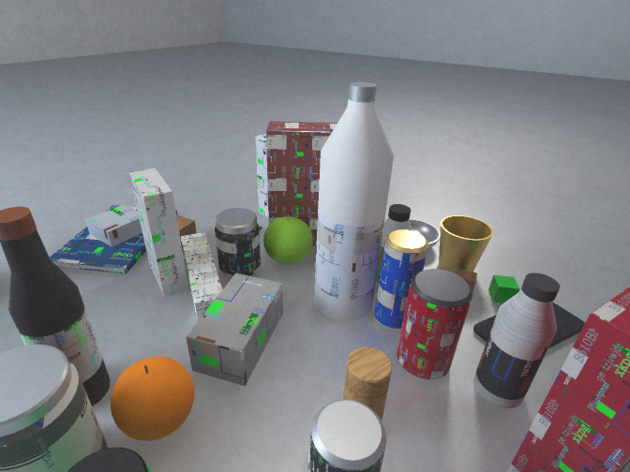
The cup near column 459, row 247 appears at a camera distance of 24.8 inches.
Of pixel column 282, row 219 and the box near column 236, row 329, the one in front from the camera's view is the box near column 236, row 329.
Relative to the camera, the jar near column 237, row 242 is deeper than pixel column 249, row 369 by 5.0 inches.
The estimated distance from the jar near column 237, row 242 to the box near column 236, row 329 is 6.7 inches.
